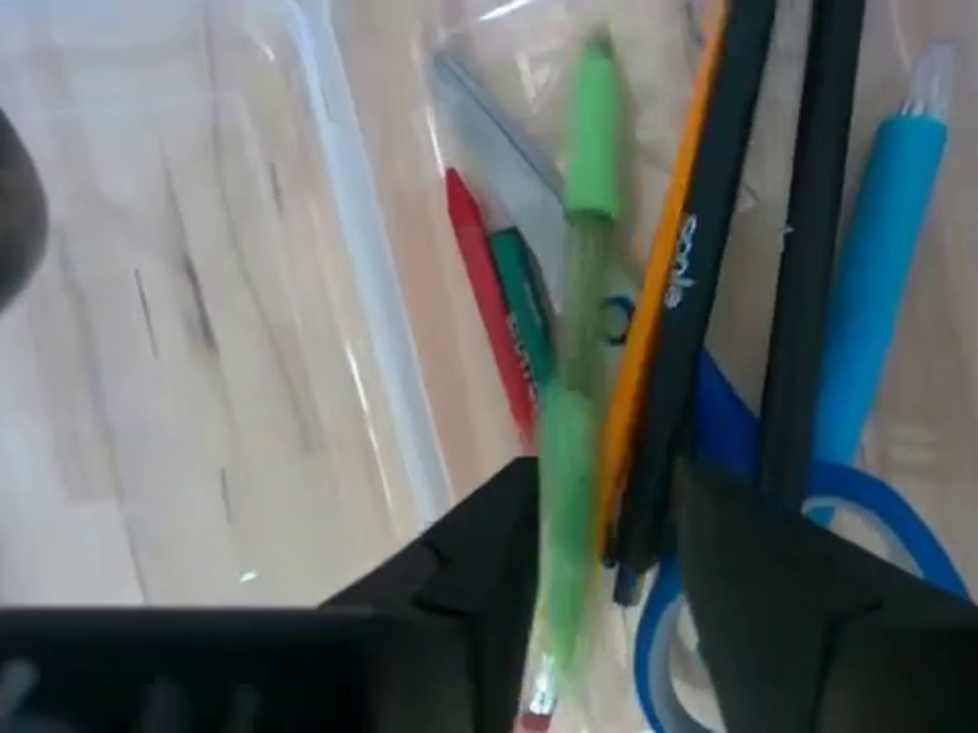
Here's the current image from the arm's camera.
If the robot visits the blue pen located at 883,275 first and then the green pen located at 577,306, which way does it travel between them, right or left?
Answer: left
If the arm adds an item to the left end of the row formed by the blue pen located at 883,275 and the green pen located at 577,306, which one does it go next to, the green pen located at 577,306 or the blue pen located at 883,275?
Answer: the green pen
